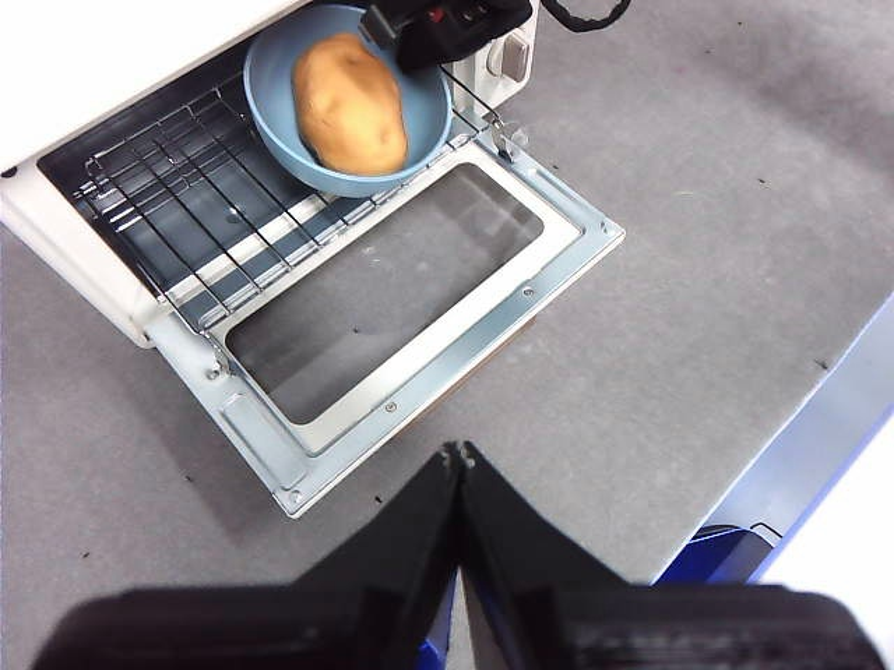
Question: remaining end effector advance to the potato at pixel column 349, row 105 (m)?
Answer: Around 0.309 meters forward.

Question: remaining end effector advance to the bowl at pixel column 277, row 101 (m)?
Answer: Around 0.338 meters forward.

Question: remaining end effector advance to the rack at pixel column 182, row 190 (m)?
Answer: Around 0.389 meters forward.

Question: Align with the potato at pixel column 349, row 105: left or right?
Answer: My answer: left.

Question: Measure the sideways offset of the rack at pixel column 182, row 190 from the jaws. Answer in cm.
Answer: 21.0 centimeters left, more or less.

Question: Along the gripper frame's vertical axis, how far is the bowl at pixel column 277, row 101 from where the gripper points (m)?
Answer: You'd move 0.069 meters up.

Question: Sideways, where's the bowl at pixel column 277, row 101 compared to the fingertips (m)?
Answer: Looks like 0.118 meters left.

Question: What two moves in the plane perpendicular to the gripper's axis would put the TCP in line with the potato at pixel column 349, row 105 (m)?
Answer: Move 0.066 meters left and 0.067 meters up.

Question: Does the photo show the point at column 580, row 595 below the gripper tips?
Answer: Yes.

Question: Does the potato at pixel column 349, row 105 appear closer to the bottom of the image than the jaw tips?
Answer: No.

